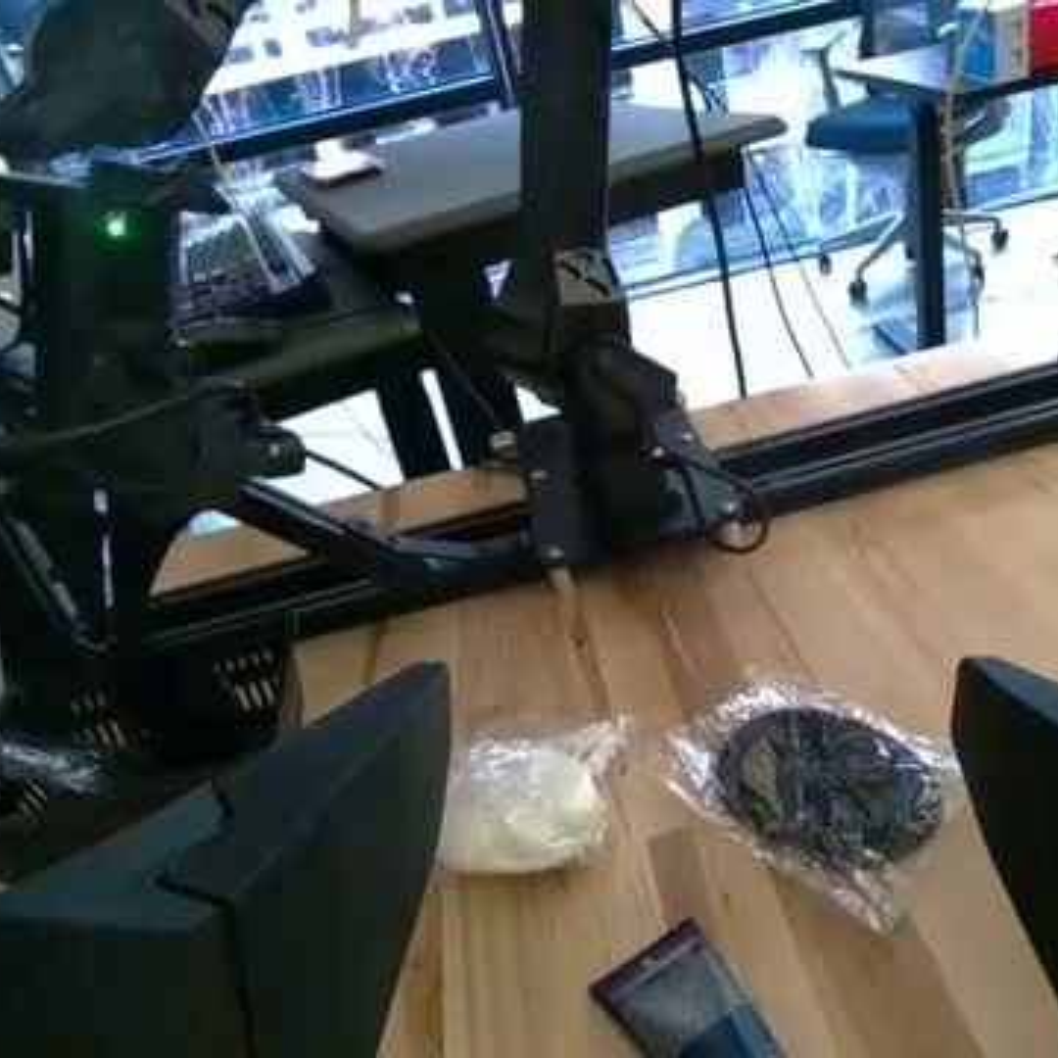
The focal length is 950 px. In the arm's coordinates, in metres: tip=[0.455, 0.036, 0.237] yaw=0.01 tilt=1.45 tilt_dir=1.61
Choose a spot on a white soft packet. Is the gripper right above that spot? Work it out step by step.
White soft packet: at (530, 797)
Spot straight below the gripper: below the picture
Error right in the picture ≈ -0.099 m
Error up in the picture ≈ 0.211 m
Picture right, in the arm's axes = (cos(yaw), sin(yaw)) = (cos(0.01), sin(0.01)) = (1.000, 0.010)
Picture up, in the arm's axes = (-sin(yaw), cos(yaw)) = (-0.010, 1.000)
Move = error right * picture right + error up * picture up = -0.099 * (1.000, 0.010) + 0.211 * (-0.010, 1.000) = (-0.101, 0.210) m
Goal = tip + move = (0.455, 0.036) + (-0.101, 0.210) = (0.354, 0.246) m
Length of the move = sqrt((-0.101)^2 + 0.210^2) = 0.233 m
Lined up (within 0.02 m)? 0.233 >= 0.02, so no
